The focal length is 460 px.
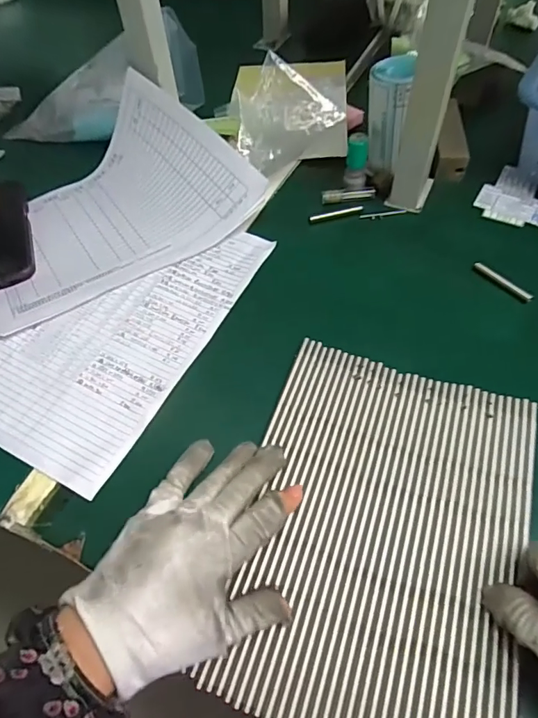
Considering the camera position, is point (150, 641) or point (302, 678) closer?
point (150, 641)

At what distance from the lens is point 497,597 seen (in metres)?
0.27

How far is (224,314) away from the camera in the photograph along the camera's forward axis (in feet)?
1.39

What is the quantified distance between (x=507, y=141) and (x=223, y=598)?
0.57 meters

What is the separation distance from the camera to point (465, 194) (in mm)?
500

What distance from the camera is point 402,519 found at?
30.9 centimetres

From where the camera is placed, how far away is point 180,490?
1.044 ft

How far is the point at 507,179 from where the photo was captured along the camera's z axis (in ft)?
1.67

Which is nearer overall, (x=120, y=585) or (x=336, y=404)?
(x=120, y=585)

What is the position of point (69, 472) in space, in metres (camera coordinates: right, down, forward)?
(-0.149, 0.085, 0.342)

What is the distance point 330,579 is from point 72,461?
0.21 metres

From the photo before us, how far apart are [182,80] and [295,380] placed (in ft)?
1.42

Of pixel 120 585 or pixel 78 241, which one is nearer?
pixel 120 585

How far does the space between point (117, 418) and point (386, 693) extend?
0.848 feet

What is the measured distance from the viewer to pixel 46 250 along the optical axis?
495 millimetres

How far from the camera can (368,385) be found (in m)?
0.37

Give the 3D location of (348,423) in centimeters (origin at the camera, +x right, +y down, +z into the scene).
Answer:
(6.1, 4.9, 35.2)

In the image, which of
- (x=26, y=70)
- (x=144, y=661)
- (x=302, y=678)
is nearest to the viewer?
(x=144, y=661)

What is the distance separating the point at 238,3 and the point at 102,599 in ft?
3.40

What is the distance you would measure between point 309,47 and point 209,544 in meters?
0.77

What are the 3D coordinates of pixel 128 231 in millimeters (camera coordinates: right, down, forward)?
(-153, -138, 498)

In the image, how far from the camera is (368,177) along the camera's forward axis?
51.1 centimetres

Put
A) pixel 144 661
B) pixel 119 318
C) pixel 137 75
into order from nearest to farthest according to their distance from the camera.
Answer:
pixel 144 661
pixel 119 318
pixel 137 75
